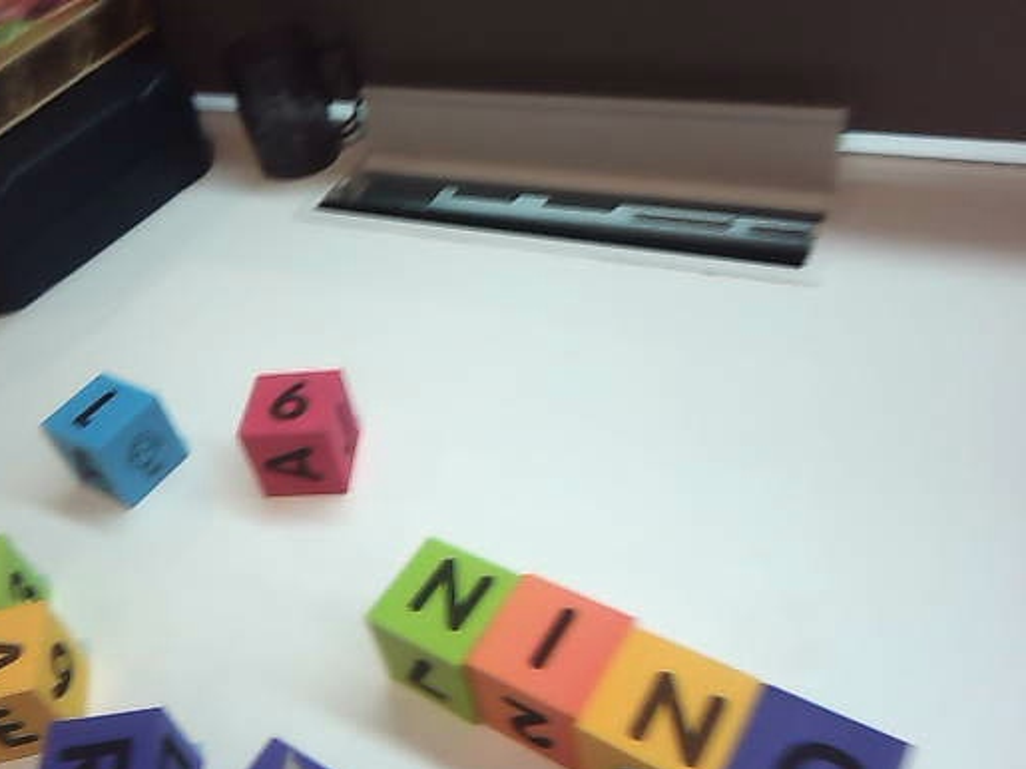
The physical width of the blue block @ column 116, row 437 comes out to 2.5 in.
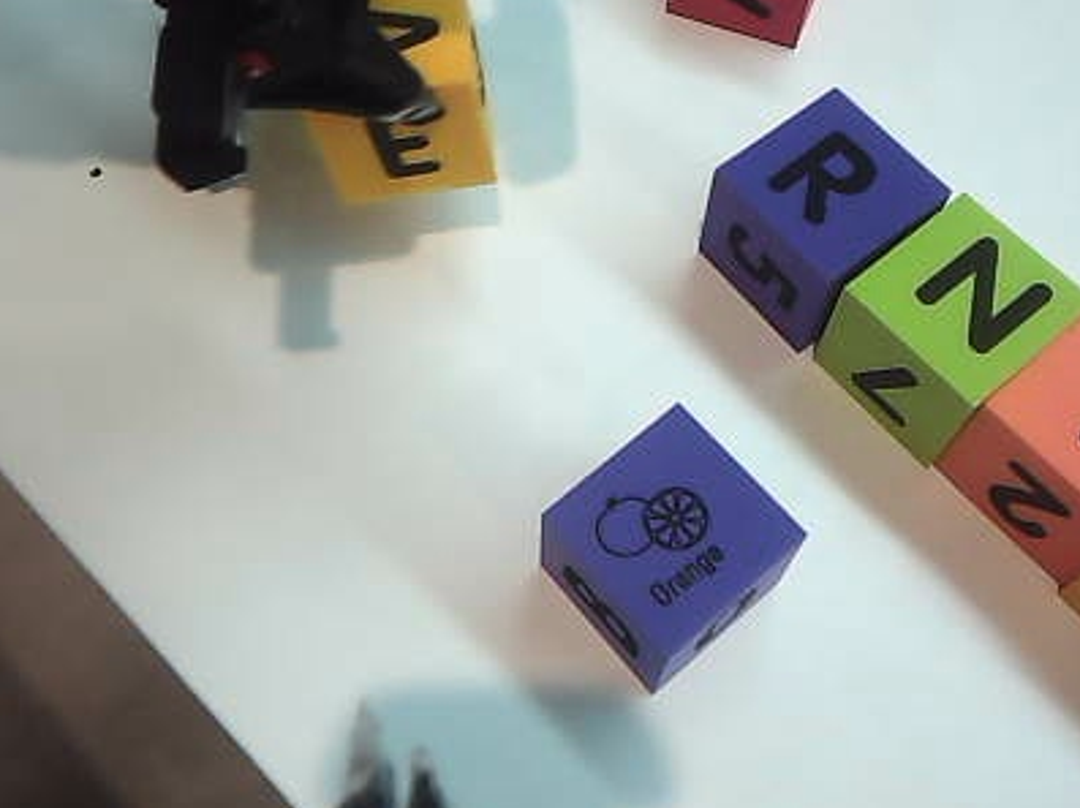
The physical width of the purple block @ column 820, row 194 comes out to 2.7 in.
